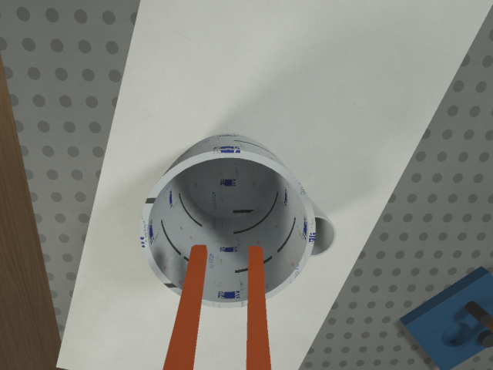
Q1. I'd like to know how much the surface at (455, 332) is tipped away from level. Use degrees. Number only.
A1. 0

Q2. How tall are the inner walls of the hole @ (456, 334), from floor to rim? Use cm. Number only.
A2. 0.8

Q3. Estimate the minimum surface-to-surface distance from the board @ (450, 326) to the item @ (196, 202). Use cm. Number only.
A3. 20.7

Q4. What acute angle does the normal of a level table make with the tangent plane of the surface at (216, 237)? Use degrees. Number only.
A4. 5

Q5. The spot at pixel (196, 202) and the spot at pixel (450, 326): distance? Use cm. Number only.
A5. 31.6

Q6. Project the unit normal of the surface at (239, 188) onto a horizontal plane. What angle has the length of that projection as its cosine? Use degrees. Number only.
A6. 90

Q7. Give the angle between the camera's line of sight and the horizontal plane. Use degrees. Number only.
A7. 72

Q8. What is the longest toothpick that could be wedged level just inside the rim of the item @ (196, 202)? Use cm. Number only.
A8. 8.6

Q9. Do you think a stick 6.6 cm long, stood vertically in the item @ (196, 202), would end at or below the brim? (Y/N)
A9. Y

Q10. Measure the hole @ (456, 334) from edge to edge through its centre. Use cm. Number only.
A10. 3.4

